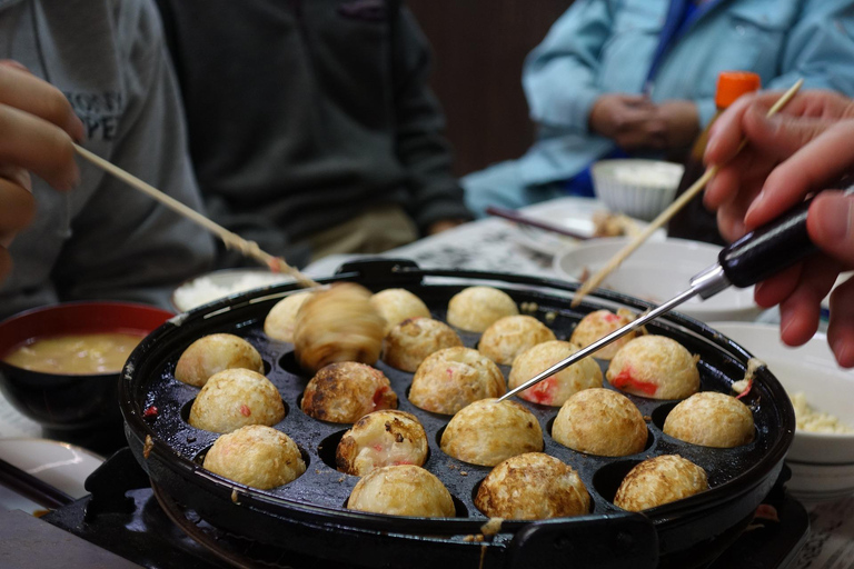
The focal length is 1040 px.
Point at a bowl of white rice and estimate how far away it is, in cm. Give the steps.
Pixel: (222, 286)
Edge pixels: (171, 298), (291, 277)
Size in pixels = √((291 − 171)² + (298 − 277)²) = 122 px
Real size ≈ 7.5 cm
Depth = focal length × real size ÷ size in pixels = 1040 × 7.5 ÷ 122 = 63.9 cm
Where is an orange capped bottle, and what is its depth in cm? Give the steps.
Pixel: (694, 165)
Edge pixels: (685, 238), (734, 71)
Size in pixels = √((734 − 685)² + (238 − 71)²) = 174 px
Real size ≈ 11.8 cm
Depth = focal length × real size ÷ size in pixels = 1040 × 11.8 ÷ 174 = 70.5 cm
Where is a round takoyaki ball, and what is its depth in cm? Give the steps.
Pixel: (533, 489)
Edge pixels: (477, 490), (586, 489)
Size in pixels = √((586 − 477)² + (490 − 489)²) = 109 px
Real size ≈ 4.2 cm
Depth = focal length × real size ÷ size in pixels = 1040 × 4.2 ÷ 109 = 40.1 cm
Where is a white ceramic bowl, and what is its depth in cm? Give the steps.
Pixel: (658, 273)
Edge pixels: (558, 253), (761, 309)
Size in pixels = √((761 − 558)² + (309 − 253)²) = 211 px
Real size ≈ 13.4 cm
Depth = focal length × real size ÷ size in pixels = 1040 × 13.4 ÷ 211 = 66.0 cm
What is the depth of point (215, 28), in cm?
87.4
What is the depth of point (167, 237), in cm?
69.0
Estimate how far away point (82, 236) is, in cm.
66.8
